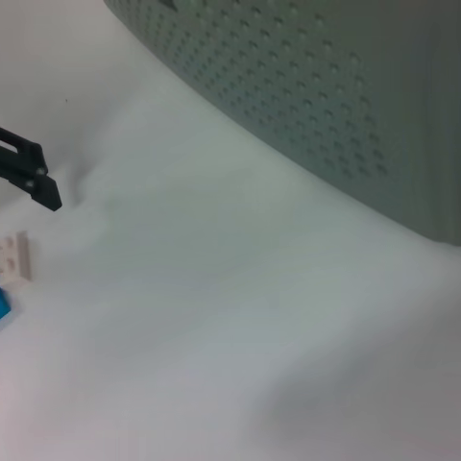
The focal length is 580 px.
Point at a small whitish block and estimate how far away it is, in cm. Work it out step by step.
Pixel: (12, 259)
Endpoints: (9, 235), (15, 288)
Size in pixels = √((15 - 9)² + (288 - 235)²) = 53 px
Actual size ≈ 3.3 cm
Distance = focal length · actual size / size in pixels = 580 · 3.3 / 53 = 36.1 cm
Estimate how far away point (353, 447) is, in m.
0.237
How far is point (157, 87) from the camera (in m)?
0.364
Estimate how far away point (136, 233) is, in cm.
32.3
